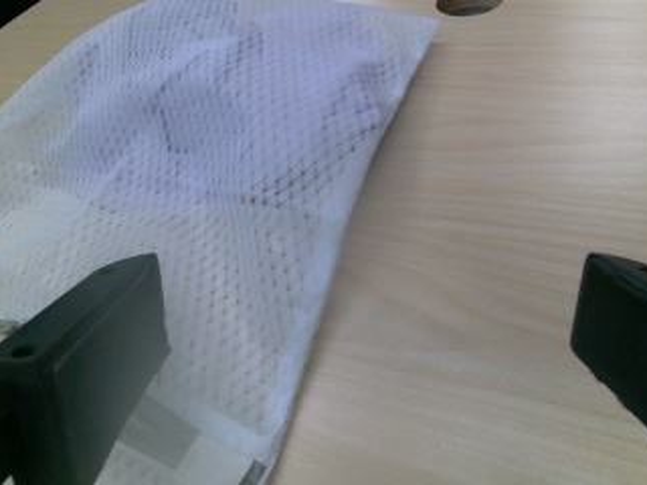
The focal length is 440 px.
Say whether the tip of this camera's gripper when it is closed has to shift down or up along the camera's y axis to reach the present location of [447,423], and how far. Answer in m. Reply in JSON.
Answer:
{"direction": "down", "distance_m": 0.059}

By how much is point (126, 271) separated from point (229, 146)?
163 mm

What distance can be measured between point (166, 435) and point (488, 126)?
0.22 m

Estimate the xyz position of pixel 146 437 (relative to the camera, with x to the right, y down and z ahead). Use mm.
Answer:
(-72, 79, 177)

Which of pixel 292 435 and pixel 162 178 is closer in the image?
pixel 292 435

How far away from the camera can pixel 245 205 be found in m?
0.22

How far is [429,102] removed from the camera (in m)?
0.26

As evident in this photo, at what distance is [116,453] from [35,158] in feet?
0.69

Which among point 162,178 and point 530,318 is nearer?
point 530,318

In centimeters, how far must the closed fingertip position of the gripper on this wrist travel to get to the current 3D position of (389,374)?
7.8

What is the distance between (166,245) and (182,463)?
4.06 inches

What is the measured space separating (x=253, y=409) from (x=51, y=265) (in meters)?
0.15

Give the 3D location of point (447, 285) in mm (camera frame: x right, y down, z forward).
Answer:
(54, 19, 189)

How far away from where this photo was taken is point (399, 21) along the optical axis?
0.904 ft

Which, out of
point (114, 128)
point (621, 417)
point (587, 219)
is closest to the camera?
point (621, 417)

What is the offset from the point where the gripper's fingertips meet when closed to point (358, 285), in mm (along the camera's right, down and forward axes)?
(6, 13, 87)

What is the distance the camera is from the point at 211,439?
0.17m

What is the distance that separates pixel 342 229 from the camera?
0.652 ft

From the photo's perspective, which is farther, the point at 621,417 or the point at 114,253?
the point at 114,253

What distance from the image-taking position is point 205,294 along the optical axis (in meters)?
0.20

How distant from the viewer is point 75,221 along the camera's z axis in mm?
257

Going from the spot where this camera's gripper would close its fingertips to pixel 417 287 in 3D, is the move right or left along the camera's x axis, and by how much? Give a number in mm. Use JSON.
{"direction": "right", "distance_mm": 31}

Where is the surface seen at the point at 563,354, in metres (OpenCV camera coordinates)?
(0.089, 0.042, 0.162)

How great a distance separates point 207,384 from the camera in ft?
0.60

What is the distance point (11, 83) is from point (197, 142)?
29.5 centimetres

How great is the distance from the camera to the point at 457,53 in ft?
0.93

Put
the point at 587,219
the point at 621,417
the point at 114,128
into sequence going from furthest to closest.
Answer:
the point at 114,128
the point at 587,219
the point at 621,417
